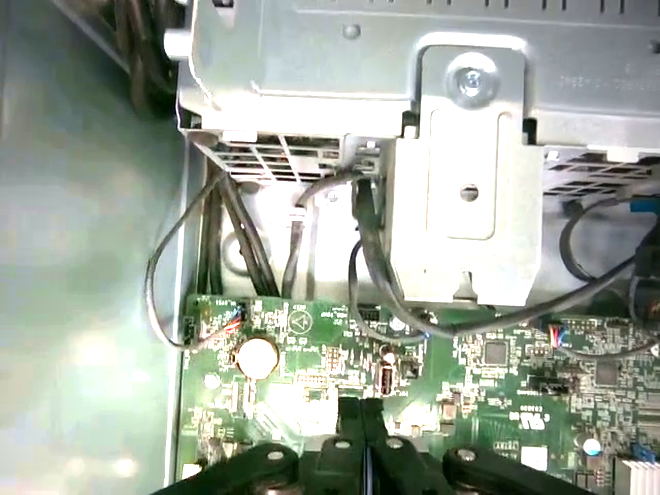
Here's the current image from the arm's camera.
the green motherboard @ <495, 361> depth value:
21.1cm
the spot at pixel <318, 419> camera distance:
21.1cm
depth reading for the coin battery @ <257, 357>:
20.6cm
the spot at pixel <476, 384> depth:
21.1cm
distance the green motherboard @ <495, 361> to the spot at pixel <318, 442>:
10.1cm
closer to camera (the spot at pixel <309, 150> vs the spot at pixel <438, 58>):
the spot at pixel <438, 58>
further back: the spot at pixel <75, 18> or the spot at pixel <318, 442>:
the spot at pixel <318, 442>
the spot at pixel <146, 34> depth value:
12.0cm
